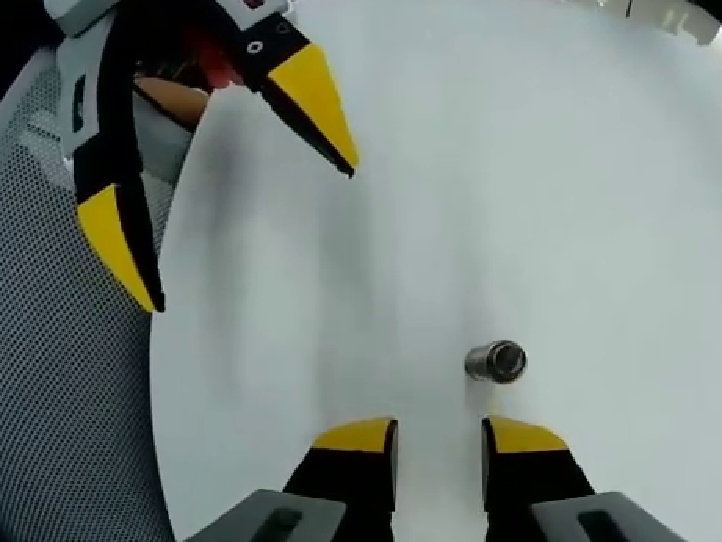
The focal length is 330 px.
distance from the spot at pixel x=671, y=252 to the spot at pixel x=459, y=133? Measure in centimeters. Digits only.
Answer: 16.5
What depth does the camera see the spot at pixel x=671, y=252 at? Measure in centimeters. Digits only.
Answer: 14.5
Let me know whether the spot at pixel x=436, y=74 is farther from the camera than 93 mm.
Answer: yep
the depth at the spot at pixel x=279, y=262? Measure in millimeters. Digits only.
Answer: 189
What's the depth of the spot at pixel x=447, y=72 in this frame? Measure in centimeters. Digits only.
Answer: 21.6
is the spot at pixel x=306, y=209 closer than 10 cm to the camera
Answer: nope
